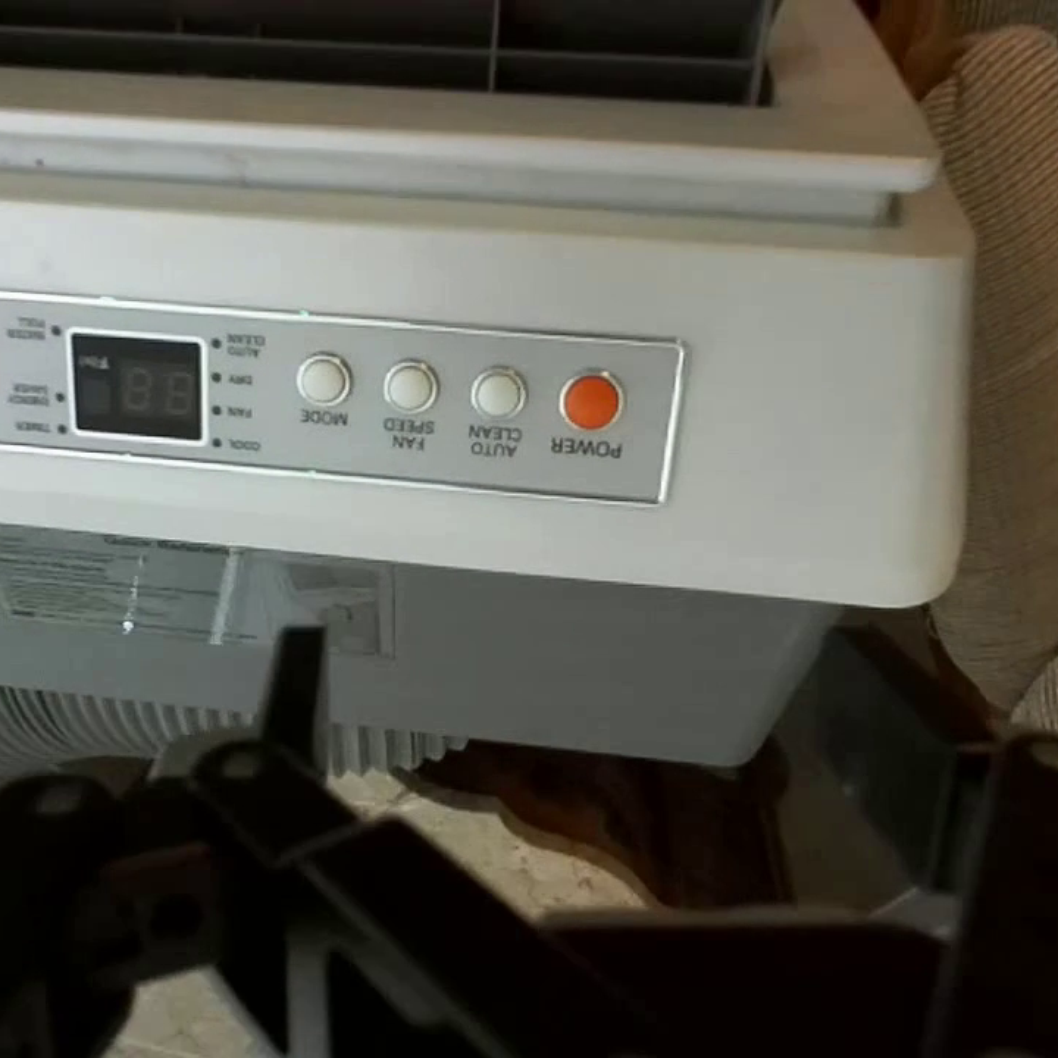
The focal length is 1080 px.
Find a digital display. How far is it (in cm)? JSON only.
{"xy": [135, 372], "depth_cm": 32.1}
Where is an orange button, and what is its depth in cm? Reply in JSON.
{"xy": [592, 394], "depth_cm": 30.7}
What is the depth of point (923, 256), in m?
0.287
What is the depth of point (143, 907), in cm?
11.2
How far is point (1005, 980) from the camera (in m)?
0.077
